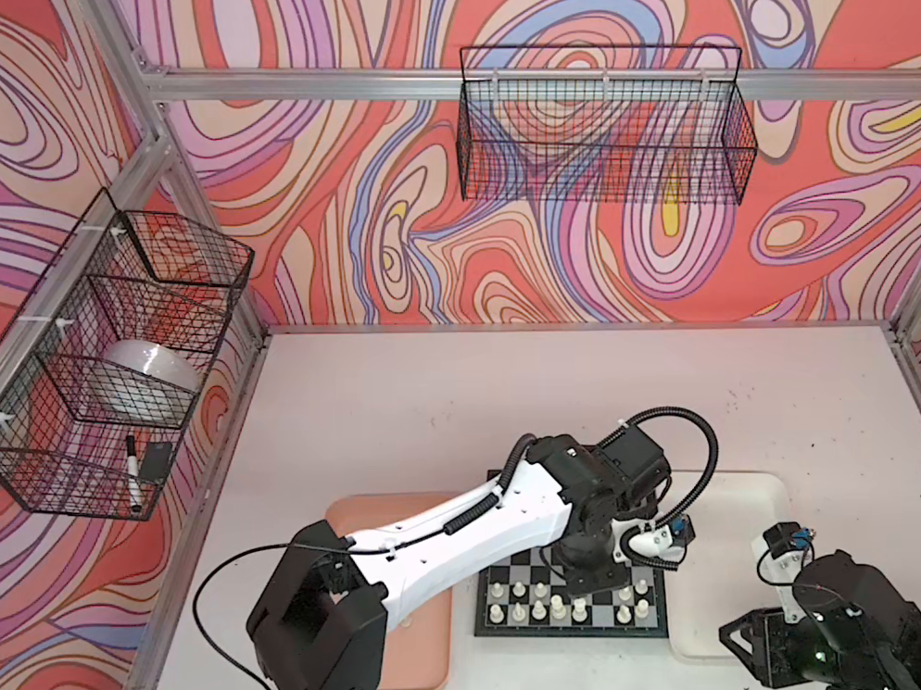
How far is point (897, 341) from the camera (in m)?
1.276
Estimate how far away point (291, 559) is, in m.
0.477
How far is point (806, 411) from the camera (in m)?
1.129
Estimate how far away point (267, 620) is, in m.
0.486
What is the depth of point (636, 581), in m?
0.897
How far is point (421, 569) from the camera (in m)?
0.481
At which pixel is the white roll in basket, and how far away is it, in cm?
(144, 380), 71.1 cm
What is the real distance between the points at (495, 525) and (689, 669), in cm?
46.5
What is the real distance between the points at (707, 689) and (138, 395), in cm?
74.0
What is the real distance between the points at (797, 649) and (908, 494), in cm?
51.5
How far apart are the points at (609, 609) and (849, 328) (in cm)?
74.4
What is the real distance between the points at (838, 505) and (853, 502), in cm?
2.2
